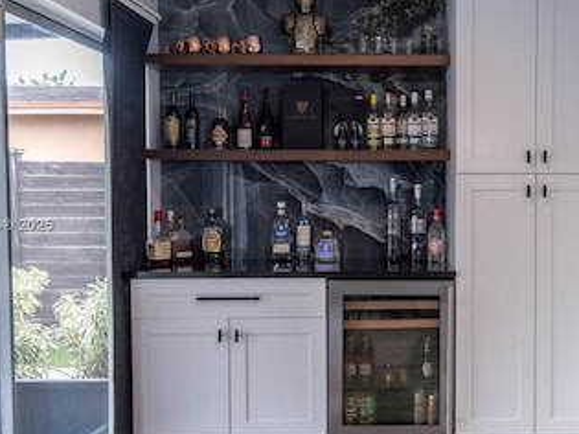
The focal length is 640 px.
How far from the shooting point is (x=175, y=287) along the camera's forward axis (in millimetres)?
3201

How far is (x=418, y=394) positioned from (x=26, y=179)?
1965mm

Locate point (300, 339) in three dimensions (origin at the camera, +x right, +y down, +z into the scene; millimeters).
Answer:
(62, 590, 3125)

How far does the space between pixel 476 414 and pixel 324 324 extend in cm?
86

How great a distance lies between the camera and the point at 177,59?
133 inches

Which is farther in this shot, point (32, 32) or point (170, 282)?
point (170, 282)

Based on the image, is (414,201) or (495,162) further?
(414,201)

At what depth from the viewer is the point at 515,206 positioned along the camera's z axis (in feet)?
9.64

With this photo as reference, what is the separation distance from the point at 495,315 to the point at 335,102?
1.41 metres

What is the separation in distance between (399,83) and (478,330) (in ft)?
4.61

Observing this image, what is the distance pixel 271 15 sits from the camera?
3594mm

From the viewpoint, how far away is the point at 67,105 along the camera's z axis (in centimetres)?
289

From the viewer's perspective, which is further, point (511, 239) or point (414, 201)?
point (414, 201)

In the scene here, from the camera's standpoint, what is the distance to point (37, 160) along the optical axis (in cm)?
270

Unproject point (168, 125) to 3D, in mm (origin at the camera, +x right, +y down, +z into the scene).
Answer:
(-613, -475, 3540)

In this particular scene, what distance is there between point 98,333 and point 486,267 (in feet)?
5.98

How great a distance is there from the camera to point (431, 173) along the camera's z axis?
11.3 ft

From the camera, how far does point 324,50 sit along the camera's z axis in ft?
11.6

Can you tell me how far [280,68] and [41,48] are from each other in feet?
3.98

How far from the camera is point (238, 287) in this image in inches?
125

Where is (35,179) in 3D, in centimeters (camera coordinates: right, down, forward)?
(-95, -14, 269)
